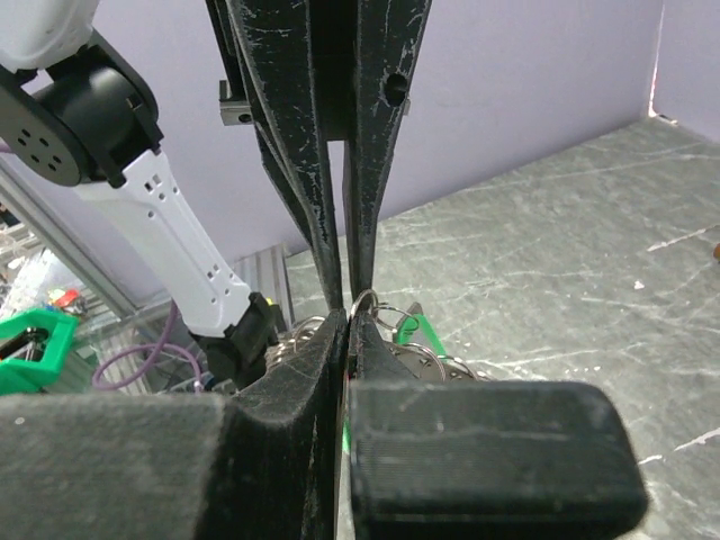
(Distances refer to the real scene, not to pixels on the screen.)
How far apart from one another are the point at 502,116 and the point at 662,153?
0.858 feet

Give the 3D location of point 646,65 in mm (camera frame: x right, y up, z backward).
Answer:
(489, 354, -770)

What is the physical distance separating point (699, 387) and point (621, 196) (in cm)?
32.6

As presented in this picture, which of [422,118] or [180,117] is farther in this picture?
[422,118]

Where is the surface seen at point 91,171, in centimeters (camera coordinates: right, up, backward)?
(-20.4, 7.0, -32.3)

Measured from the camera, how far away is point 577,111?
789 mm

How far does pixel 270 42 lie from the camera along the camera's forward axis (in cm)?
11.9

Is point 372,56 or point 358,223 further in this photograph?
point 358,223

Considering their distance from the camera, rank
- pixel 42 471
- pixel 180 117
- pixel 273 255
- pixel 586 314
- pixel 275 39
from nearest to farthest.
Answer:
pixel 42 471
pixel 275 39
pixel 586 314
pixel 180 117
pixel 273 255

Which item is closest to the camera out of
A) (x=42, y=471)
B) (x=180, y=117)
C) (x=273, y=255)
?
(x=42, y=471)

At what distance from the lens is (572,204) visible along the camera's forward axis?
2.236 feet

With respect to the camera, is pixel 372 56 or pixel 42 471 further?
pixel 372 56

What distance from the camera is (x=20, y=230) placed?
1.080 metres

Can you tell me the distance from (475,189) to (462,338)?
32.3 cm

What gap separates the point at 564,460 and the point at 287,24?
12.0cm

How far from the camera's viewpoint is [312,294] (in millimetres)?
698

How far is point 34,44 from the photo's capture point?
0.281 m

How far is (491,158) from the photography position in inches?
31.71

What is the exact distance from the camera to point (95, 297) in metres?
0.827

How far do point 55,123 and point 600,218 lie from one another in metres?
0.650

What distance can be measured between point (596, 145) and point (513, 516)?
2.832 ft

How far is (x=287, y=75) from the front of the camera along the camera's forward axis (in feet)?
0.410

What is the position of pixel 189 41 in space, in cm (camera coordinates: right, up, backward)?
(-23.9, 30.1, -58.4)
